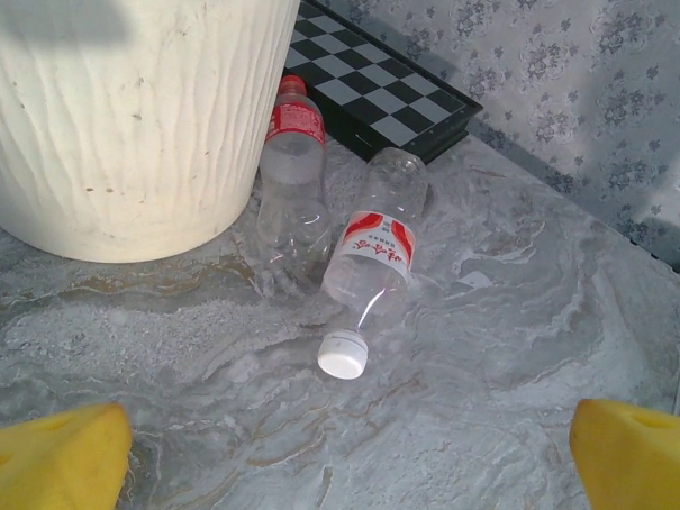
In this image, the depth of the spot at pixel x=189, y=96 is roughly 23.5 cm.
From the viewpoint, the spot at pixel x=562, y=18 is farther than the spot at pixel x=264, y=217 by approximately 19.8 cm.
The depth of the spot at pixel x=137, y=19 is 19.0 cm.
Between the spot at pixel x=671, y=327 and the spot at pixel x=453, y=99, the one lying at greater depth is the spot at pixel x=453, y=99.
